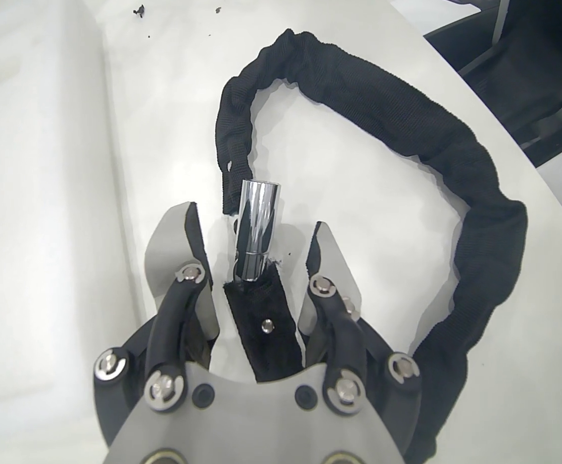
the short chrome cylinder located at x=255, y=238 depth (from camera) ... 11.8 centimeters
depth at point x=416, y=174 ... 15.8 centimeters
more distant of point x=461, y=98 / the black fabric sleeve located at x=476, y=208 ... point x=461, y=98
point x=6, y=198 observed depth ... 11.9 centimeters
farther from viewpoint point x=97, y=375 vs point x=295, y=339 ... point x=295, y=339
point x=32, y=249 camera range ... 11.2 centimeters
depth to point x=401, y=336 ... 13.8 centimeters
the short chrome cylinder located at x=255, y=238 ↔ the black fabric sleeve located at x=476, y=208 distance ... 12.2 centimeters
